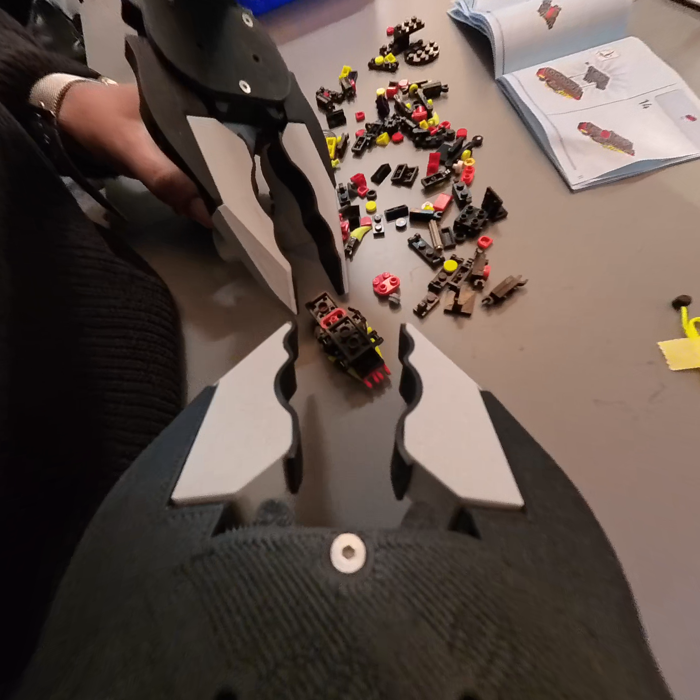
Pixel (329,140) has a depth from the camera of 9.4 inches.
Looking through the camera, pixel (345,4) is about 13.1 inches away.
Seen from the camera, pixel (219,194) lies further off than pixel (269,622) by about 3.8 inches.
